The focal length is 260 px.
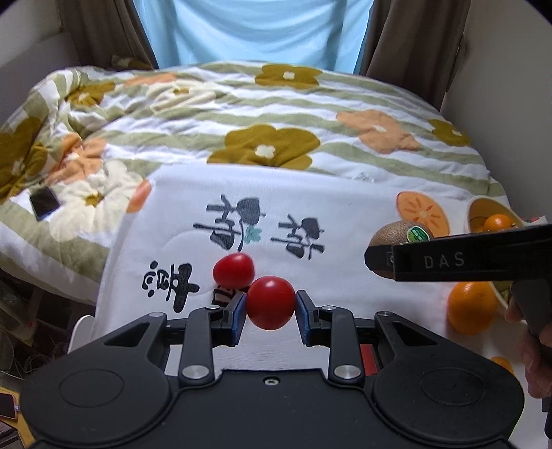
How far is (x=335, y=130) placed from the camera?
69.4cm

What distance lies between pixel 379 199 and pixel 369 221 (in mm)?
44

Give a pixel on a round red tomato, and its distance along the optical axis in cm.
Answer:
[270,302], 13.5 cm

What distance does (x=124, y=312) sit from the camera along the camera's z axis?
193 mm

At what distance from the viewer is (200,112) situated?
0.736 m

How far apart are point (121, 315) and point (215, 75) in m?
1.032

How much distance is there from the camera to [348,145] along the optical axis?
0.653 m

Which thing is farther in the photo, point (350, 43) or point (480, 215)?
point (350, 43)

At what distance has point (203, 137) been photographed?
0.661 metres

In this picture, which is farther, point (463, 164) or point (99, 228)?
point (463, 164)

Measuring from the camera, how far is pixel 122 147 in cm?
63.8

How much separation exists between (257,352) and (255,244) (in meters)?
0.102

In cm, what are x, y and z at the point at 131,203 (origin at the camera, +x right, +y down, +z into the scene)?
(-15.5, -4.1, 25.4)

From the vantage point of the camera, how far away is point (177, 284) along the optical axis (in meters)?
0.215

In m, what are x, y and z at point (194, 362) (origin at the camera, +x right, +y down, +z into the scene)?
(-0.022, 0.035, 0.066)

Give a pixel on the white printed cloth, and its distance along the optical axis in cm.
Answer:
(310, 207), 27.8 cm

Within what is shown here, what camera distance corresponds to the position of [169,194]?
274mm

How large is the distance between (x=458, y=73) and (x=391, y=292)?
144.2 cm

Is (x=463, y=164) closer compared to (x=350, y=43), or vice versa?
(x=463, y=164)
